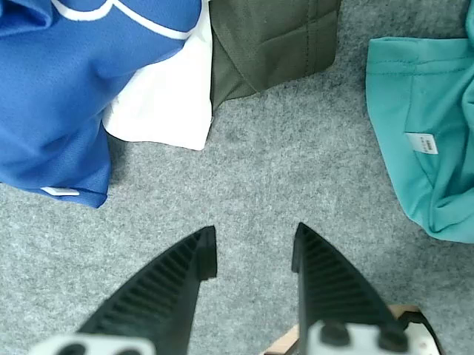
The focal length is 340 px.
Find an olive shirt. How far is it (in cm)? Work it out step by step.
Pixel: (270, 36)
Edges: (212, 56), (334, 56)
Apparent size = 334 - 212 = 122 px
Actual size ≈ 6.4 cm
Depth = focal length × actual size / apparent size = 340 × 6.4 / 122 = 17.8 cm
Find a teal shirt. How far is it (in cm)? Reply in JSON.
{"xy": [429, 141], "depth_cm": 19.5}
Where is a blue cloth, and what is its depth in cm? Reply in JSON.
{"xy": [81, 81], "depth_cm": 14.3}
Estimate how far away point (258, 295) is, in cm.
24.4
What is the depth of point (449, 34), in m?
0.178
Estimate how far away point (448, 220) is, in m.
0.208
